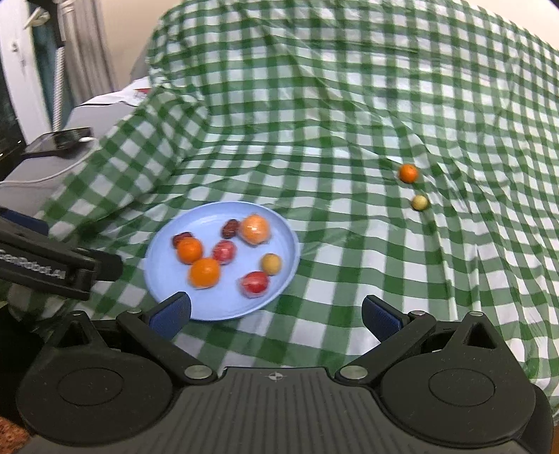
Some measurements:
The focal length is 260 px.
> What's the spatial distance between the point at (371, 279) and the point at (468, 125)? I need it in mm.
515
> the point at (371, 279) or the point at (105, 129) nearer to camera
point at (371, 279)
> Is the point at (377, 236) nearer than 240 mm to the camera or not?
No
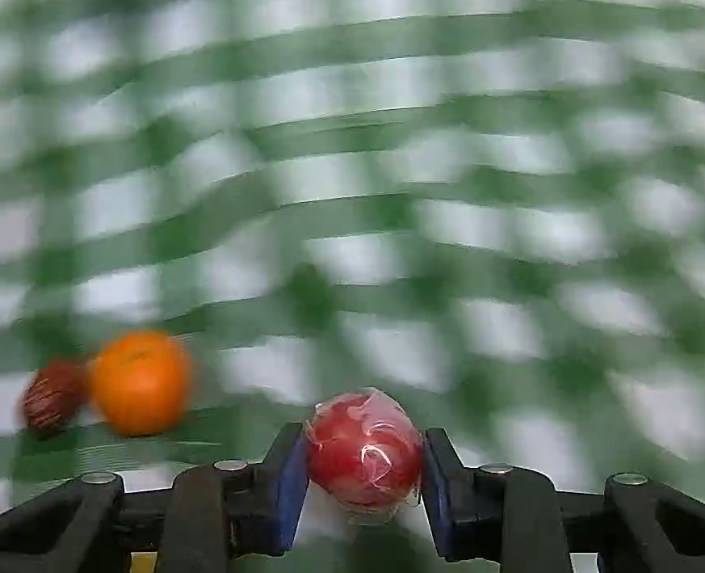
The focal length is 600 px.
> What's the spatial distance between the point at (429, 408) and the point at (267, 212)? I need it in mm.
115
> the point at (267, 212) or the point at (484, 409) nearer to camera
point at (484, 409)
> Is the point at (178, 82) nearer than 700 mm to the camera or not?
Yes
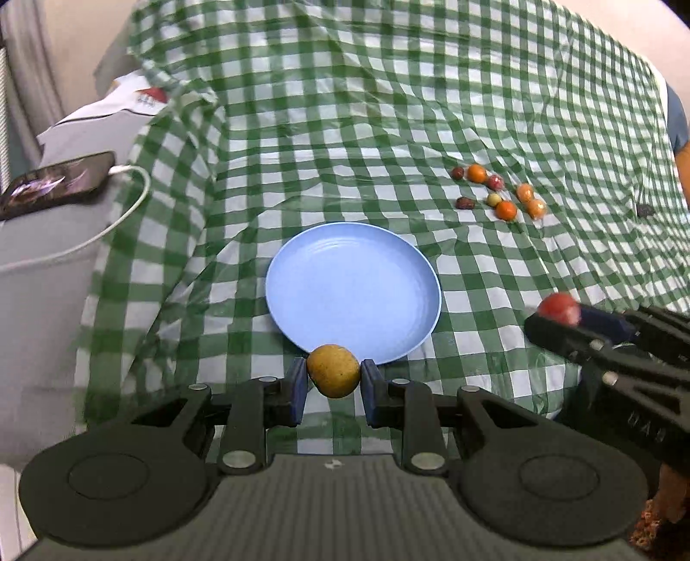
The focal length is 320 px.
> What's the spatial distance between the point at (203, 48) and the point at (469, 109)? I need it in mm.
580
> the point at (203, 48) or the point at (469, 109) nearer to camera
point at (203, 48)
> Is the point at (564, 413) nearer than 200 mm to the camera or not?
No
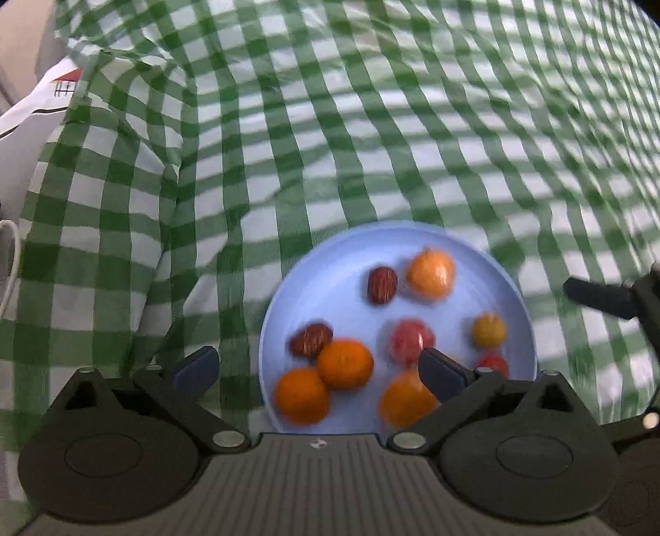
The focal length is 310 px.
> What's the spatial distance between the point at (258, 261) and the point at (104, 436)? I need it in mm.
212
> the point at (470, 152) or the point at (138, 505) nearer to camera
point at (138, 505)
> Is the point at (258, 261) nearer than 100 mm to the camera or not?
No
